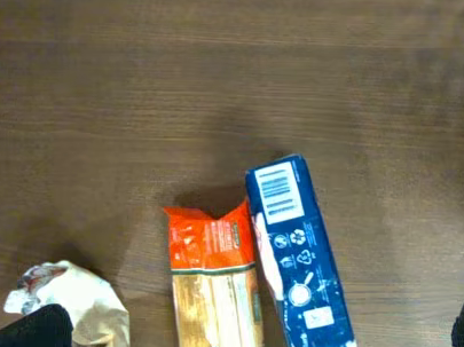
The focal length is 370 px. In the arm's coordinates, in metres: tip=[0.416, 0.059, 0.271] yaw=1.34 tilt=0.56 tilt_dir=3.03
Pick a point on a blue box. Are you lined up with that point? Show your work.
Blue box: at (298, 260)
Where the gripper would land: (291, 260)
Gap right in the image ≈ 0.006 m
Gap up in the image ≈ 0.000 m
Image right, in the arm's axes = (cos(yaw), sin(yaw)) = (cos(1.34), sin(1.34)) = (0.229, 0.973)
Image up, in the arm's axes = (-sin(yaw), cos(yaw)) = (-0.973, 0.229)
Move = gap right × image right + gap up × image up = 0.006 × (0.229, 0.973) + 0.000 × (-0.973, 0.229) = (0.001, 0.006) m
New position = tip + move = (0.416, 0.059) + (0.001, 0.006) = (0.417, 0.065) m
Distance to move = √(0.001² + 0.006²) = 0.006 m
Lined up (within 0.02 m)? 0.006 < 0.02, so yes
